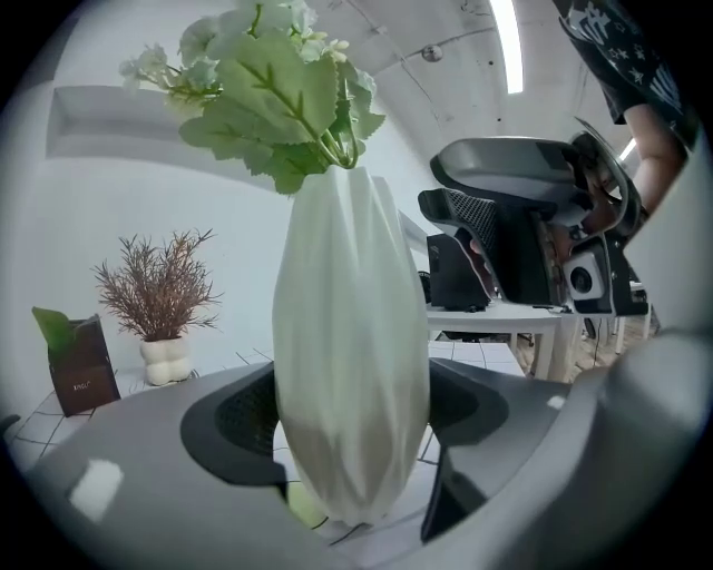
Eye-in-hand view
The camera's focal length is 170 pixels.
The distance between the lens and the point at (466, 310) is 34in.
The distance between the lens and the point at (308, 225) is 3in.
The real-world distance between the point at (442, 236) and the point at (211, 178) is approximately 46in.
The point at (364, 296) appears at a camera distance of 3in.
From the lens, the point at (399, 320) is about 3in away.
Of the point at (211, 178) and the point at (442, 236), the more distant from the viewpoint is the point at (442, 236).
